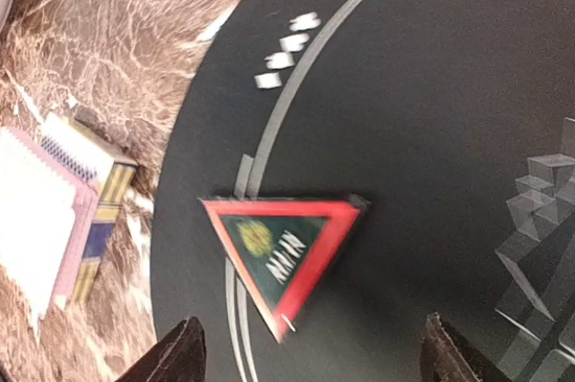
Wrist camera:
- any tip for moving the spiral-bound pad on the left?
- lift it gently without bending the pages
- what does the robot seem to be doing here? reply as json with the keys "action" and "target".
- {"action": "reaching to pick up", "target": "triangle with a red border"}
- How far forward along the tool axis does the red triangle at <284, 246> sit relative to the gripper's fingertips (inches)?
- 1.9 inches.
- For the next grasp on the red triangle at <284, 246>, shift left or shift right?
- Left.
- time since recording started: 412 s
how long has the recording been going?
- 412 s
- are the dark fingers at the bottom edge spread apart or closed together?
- they're spread apart.
